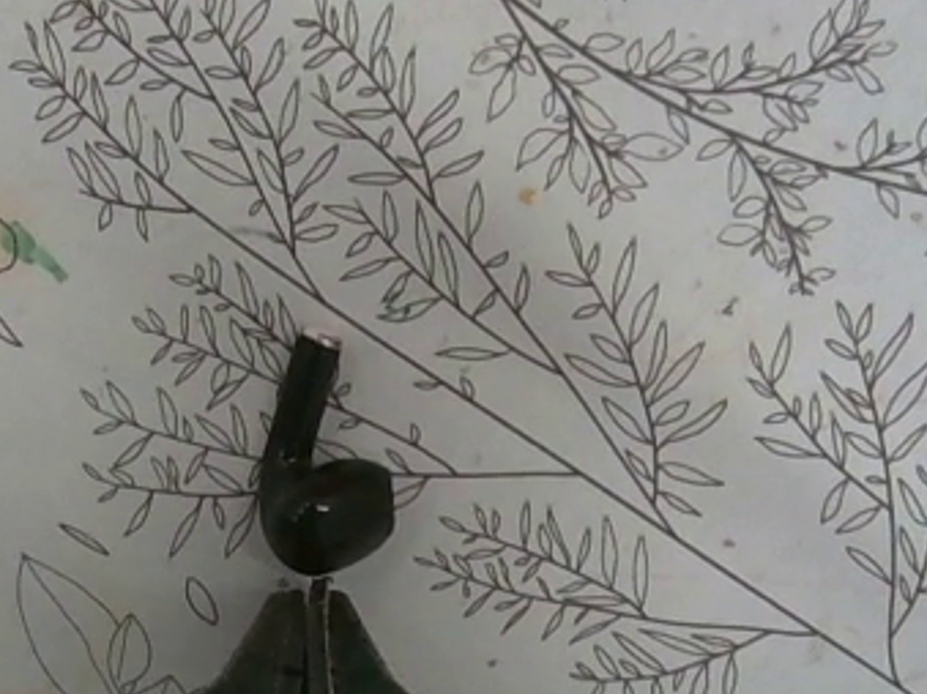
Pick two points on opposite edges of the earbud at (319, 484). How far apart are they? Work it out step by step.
True span ≈ 2.5 cm
Opposite edges: (281, 389), (351, 564)
Span in pixels = sqrt((351 - 281)^2 + (564 - 389)^2) = 188 px
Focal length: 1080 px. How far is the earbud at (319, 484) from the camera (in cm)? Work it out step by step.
Distance = focal length * true span / span in pixels = 1080 * 2.5 / 188 = 14.4 cm
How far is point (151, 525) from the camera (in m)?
0.152
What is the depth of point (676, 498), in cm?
14.4
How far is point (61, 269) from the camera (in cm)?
14.5
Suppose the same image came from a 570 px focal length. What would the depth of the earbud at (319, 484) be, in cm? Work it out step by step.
Distance = focal length * true span / span in pixels = 570 * 2.5 / 188 = 7.6 cm
